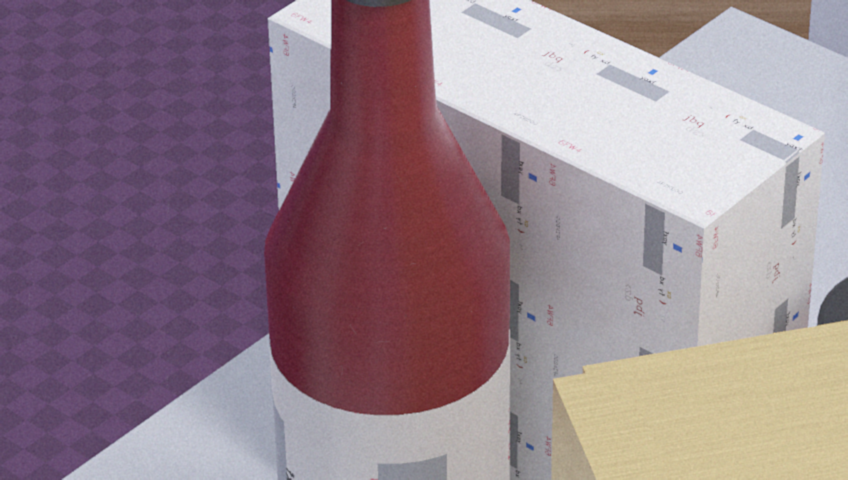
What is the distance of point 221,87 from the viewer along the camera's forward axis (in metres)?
2.926

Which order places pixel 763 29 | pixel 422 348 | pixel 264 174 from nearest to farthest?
pixel 422 348 < pixel 763 29 < pixel 264 174

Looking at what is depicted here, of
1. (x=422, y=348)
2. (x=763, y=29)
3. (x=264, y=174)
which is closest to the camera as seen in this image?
(x=422, y=348)

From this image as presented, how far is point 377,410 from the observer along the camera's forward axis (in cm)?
89.3

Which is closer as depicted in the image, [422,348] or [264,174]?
[422,348]

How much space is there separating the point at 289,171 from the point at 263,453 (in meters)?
0.152

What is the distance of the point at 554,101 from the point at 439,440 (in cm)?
11.3

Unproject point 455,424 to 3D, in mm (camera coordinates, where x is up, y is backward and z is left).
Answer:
(-57, -904, -10)

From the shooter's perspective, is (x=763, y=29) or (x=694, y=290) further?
(x=763, y=29)

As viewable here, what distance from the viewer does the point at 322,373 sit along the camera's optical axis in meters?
0.891

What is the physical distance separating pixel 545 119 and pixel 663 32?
5.531 feet

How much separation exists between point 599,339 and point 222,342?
1700 mm

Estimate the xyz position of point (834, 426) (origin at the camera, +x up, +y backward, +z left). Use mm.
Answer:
(-47, -739, -104)

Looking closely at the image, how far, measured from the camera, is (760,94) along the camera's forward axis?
128.7 centimetres

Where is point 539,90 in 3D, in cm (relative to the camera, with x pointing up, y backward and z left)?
(4.7, -92.6, -3.7)

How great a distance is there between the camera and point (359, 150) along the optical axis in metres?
0.860

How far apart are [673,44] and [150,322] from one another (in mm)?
531

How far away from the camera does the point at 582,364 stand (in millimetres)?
940

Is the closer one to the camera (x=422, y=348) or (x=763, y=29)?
(x=422, y=348)

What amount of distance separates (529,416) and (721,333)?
92 mm

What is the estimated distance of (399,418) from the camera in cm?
89.5

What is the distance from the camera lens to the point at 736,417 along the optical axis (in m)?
0.743

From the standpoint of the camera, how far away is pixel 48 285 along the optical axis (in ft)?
8.788
